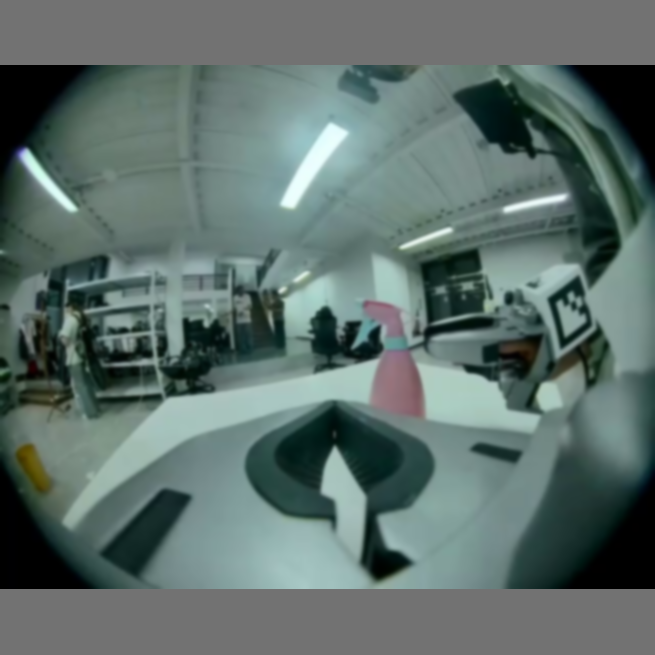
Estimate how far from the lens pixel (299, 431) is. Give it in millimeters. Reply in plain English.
It's about 68 mm away.
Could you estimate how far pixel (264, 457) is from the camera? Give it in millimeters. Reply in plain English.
I'd estimate 48 mm.
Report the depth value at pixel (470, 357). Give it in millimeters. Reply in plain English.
Depth: 125 mm.
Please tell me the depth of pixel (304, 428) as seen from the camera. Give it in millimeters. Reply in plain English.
72 mm.
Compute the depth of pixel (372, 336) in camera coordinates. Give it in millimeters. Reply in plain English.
Pixel (372, 336) sits about 2894 mm away.
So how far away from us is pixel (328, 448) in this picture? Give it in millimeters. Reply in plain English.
Its depth is about 88 mm.
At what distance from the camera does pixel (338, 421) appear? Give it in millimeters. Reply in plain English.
Depth: 92 mm.
